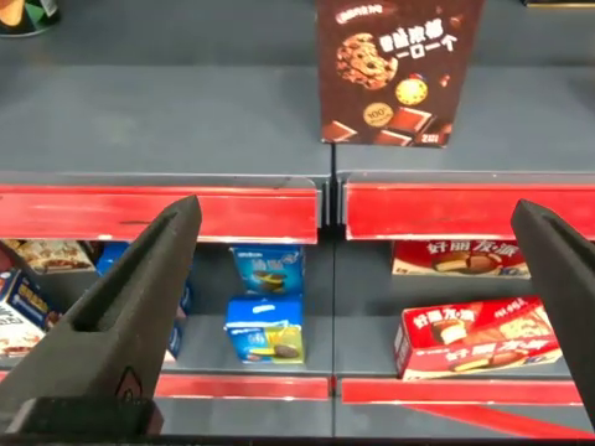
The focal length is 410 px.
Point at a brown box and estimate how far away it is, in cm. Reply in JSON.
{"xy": [397, 42], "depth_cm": 24.7}
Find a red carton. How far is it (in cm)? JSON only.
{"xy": [479, 336], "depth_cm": 50.3}
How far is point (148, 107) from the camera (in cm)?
33.1
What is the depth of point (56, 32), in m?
0.400
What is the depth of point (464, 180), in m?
0.280
